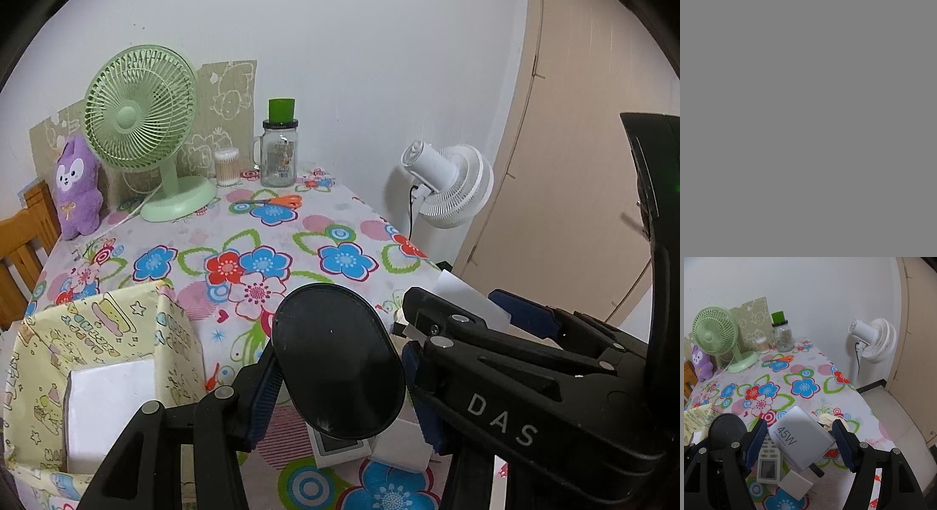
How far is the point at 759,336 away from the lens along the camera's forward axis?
565mm

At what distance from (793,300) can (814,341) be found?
0.916ft

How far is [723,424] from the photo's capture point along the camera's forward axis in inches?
4.18

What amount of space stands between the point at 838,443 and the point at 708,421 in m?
0.230

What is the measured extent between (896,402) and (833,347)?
3.184ft

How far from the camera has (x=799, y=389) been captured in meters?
0.335

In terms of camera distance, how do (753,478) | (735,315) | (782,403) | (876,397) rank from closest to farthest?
1. (753,478)
2. (782,403)
3. (735,315)
4. (876,397)

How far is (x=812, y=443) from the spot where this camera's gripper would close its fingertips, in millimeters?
34

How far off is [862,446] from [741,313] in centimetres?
67.3

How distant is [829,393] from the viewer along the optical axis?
1.022 ft

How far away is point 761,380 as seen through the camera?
38.8 cm

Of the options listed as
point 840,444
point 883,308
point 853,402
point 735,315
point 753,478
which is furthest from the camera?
point 883,308

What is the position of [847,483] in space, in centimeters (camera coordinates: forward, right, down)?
(14.6, 6.9, 17.0)

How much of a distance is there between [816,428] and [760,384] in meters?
0.323

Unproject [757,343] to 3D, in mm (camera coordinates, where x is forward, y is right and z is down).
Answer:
(526, -257, -199)

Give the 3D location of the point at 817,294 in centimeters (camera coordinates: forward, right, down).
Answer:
(52.2, 5.2, -48.5)

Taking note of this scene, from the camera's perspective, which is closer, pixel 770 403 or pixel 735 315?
pixel 770 403

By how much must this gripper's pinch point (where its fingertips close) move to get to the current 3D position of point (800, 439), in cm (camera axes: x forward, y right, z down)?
(-2.8, 0.1, 0.6)

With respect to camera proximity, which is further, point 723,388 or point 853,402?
point 723,388

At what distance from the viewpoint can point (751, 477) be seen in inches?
6.21

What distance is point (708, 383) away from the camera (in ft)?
1.422

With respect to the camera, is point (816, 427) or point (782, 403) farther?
point (782, 403)

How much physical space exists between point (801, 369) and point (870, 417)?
26.5cm

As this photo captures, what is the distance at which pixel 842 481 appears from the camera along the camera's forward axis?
0.150m

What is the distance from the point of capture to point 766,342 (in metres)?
0.536

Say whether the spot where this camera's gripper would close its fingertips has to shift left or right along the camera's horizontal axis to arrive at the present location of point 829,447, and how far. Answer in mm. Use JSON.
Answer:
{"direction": "right", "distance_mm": 28}

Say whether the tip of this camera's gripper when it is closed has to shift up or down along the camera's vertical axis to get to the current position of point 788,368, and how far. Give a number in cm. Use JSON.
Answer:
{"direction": "up", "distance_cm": 9.6}
